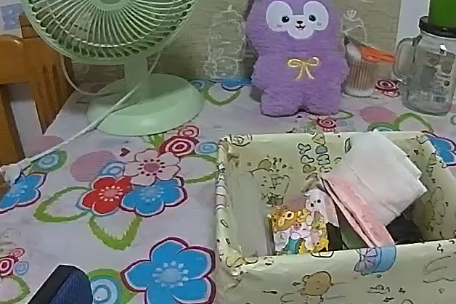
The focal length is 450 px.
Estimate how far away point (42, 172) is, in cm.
50.3
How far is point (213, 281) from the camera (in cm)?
37.9
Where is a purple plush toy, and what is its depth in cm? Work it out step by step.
Location: (295, 22)
Endpoints: (254, 49), (341, 38)
Size in pixels = √((341 − 254)² + (49 − 38)²) = 88 px
Real size ≈ 13.0 cm
Distance from the camera = focal length × real size / size in pixels = 450 × 13.0 / 88 = 66.5 cm
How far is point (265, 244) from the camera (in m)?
0.344
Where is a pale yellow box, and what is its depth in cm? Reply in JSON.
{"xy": [327, 292], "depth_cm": 28.7}
